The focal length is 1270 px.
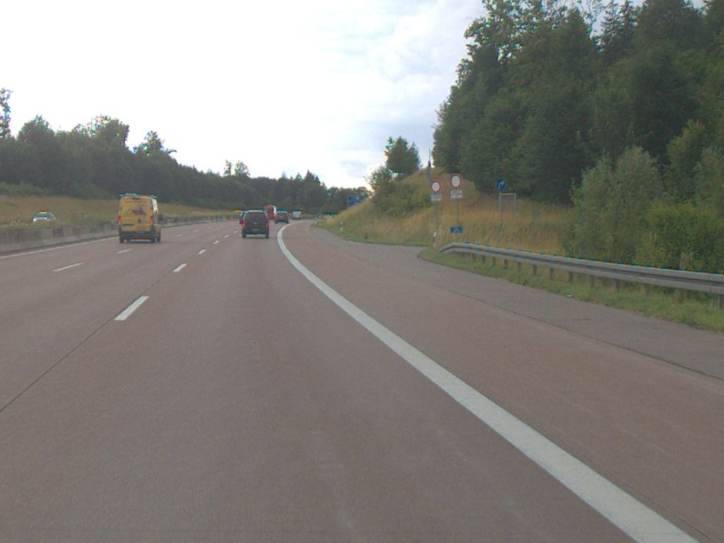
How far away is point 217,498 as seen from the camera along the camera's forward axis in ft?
23.1

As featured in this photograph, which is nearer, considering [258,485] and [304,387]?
[258,485]

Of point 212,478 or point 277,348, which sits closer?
point 212,478

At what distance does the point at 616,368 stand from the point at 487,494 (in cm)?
687

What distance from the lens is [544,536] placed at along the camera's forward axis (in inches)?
253

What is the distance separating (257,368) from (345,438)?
4371 millimetres

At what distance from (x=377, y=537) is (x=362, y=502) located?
0.73 m

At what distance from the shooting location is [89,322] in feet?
60.8

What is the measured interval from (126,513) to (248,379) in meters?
5.84

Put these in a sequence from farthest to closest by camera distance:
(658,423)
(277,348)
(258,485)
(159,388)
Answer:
(277,348) → (159,388) → (658,423) → (258,485)

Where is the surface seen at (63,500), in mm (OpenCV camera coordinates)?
(-1647, 1206, 6940)

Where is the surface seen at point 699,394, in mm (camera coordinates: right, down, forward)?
(3076, 1065, 11989)

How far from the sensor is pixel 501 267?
3888cm

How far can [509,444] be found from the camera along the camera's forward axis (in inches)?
357

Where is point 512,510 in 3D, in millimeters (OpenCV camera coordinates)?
(801, 1225, 7002)

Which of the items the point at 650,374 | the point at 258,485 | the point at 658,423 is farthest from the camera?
the point at 650,374

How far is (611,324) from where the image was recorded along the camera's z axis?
19815 millimetres

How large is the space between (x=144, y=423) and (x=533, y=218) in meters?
66.7

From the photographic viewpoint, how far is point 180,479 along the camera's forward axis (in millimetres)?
7496

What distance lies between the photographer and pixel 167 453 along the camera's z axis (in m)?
8.39

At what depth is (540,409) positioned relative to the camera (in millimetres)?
10701

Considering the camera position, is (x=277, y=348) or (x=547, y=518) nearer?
(x=547, y=518)

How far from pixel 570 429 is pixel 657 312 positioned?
13.0 metres
